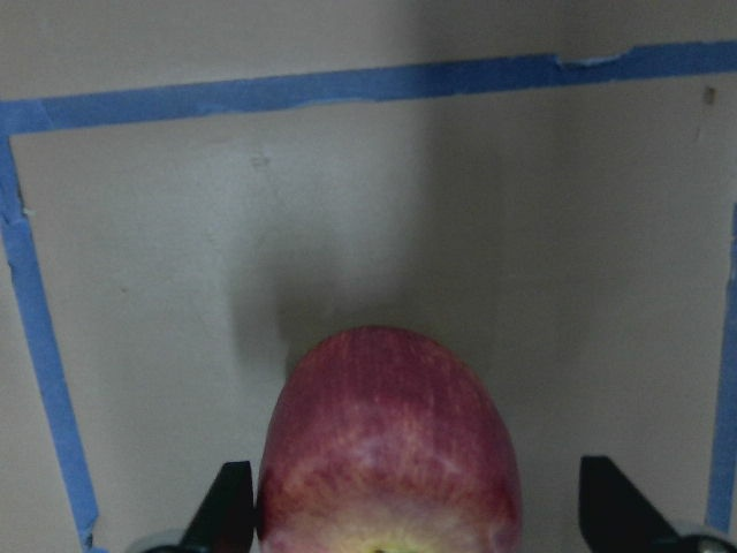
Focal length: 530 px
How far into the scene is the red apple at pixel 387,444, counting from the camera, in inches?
5.2 in

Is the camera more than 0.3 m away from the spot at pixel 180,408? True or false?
false

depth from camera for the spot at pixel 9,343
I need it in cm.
18.0 cm

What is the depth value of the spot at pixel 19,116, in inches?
6.4 in

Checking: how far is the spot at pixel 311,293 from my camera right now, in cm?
17.9 cm

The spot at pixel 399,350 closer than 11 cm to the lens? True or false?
false

